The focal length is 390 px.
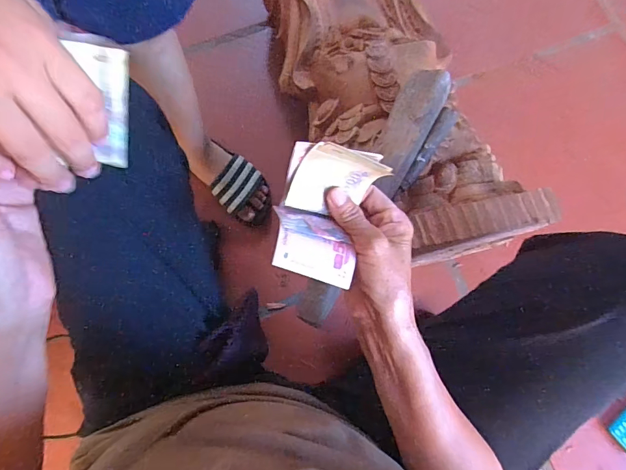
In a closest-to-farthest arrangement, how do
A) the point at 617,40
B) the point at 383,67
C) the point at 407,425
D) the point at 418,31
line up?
the point at 407,425, the point at 383,67, the point at 418,31, the point at 617,40

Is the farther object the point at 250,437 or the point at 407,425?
the point at 407,425

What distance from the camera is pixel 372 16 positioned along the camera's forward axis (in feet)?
2.041

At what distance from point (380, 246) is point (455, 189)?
22.6 cm

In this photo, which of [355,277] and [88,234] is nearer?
[355,277]

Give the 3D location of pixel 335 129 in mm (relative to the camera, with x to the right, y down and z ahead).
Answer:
(32, -146, 537)

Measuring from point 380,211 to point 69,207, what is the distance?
281 mm

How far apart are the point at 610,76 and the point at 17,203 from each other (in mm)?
1054

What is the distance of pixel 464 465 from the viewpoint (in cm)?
32.9

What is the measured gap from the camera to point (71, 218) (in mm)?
356

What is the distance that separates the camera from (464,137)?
527mm

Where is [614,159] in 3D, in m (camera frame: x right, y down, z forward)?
(0.672, -0.168, 0.865)

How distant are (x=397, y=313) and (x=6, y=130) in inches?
10.50

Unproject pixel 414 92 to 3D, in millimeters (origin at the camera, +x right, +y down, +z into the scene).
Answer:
(122, -172, 467)

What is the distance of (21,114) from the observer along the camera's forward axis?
0.160m

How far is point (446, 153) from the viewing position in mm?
498

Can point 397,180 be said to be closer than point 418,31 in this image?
Yes

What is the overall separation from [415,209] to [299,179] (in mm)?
210

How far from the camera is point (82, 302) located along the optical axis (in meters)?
0.369

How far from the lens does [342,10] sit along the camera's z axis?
61.9cm

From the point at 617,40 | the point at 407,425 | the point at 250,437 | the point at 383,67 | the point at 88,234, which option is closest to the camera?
the point at 250,437

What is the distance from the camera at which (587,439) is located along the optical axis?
24.37 inches

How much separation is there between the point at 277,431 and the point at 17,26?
0.942 feet
